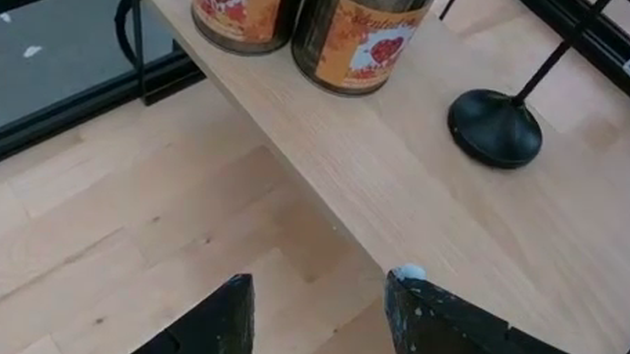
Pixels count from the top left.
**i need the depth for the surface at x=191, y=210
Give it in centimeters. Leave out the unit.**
40.6

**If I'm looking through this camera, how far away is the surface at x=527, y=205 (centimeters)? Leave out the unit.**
31.8

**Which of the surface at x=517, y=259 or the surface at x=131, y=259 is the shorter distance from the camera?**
surface at x=517, y=259

